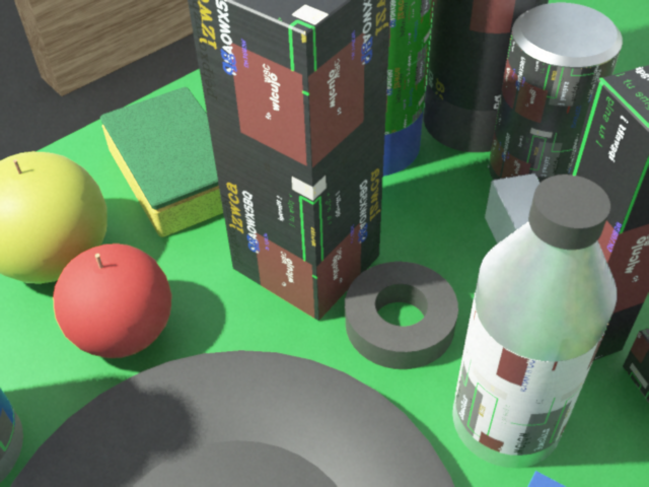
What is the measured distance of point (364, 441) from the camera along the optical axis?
433 mm

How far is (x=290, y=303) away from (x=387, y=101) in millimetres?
149

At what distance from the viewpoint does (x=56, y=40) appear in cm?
188.2

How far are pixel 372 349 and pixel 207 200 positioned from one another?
0.160m

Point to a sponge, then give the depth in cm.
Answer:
[166, 158], 55.3 cm

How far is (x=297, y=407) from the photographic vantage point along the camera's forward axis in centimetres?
44.9

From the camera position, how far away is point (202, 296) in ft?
1.692

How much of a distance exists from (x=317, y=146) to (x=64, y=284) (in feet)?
0.556

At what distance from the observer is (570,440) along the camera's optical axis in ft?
1.456

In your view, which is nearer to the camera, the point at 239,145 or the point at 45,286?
the point at 239,145

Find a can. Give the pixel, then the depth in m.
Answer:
(550,87), 0.488 m

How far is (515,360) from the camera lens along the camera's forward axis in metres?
0.362

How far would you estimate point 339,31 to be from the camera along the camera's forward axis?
1.196 ft

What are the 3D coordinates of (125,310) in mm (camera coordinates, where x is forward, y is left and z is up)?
(446, 110, -37)

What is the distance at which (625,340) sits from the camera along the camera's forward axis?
0.472 m

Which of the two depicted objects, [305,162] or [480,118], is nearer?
[305,162]

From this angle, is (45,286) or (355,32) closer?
(355,32)

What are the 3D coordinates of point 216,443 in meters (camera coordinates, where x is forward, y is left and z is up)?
(0.443, 0.059, -0.110)

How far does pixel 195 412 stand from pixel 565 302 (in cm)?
21.8

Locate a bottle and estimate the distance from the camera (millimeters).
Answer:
(535,326), 342 millimeters
